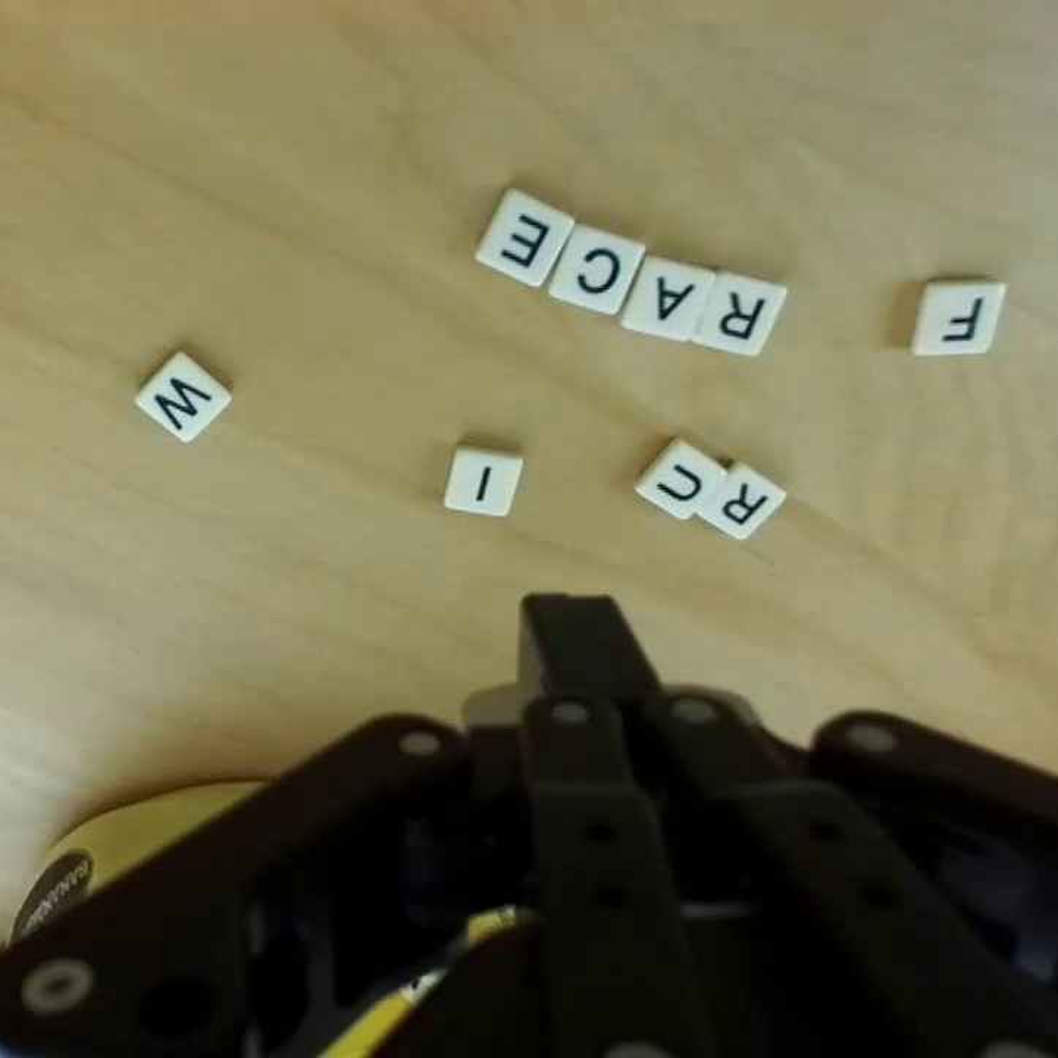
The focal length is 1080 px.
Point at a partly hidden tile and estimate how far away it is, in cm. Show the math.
Location: (744, 303)
Edges: (728, 351), (752, 278)
Span in pixels = sqrt((752 - 728)**2 + (351 - 278)**2) = 77 px
Real span ~ 1.9 cm
Depth = focal length * real span / span in pixels = 1080 * 1.9 / 77 = 26.6 cm
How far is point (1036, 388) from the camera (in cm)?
28.9
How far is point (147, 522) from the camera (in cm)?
31.0
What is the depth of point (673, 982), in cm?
7.7
